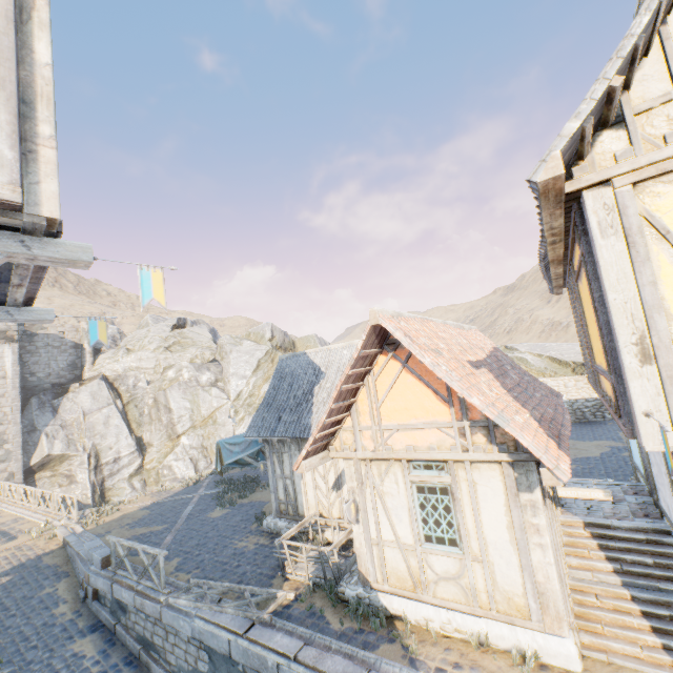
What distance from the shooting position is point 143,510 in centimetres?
1672

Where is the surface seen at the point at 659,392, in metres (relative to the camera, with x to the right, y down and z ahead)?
(3.49, 0.61, 3.63)

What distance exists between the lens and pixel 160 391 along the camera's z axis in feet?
114

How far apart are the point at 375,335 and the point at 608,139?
14.4 feet

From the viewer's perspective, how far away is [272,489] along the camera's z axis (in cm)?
1265

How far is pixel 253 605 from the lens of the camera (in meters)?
7.94

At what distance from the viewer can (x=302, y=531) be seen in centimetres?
1138

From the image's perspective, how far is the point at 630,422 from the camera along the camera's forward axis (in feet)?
13.1

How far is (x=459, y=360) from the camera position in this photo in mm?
7238

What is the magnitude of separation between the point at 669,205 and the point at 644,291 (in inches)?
37.1

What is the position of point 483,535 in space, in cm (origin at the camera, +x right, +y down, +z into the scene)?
(277, 377, 636)

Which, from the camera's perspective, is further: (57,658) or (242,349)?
(242,349)

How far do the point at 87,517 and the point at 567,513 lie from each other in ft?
64.6

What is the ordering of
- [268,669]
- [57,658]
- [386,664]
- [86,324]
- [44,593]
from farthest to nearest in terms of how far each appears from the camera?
[86,324] → [44,593] → [57,658] → [268,669] → [386,664]

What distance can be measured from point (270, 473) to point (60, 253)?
36.8ft

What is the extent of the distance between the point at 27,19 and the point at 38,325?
39974mm

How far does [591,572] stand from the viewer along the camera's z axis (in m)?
6.46

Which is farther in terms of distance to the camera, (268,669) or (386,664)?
(268,669)

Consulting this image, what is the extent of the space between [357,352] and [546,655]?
19.7 ft

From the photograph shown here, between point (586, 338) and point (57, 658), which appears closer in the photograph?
point (586, 338)

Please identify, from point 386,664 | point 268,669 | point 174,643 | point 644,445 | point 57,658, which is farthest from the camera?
point 57,658

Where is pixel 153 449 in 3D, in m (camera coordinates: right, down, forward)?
(-17.82, 10.98, 32.69)

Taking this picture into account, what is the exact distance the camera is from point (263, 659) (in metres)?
6.64
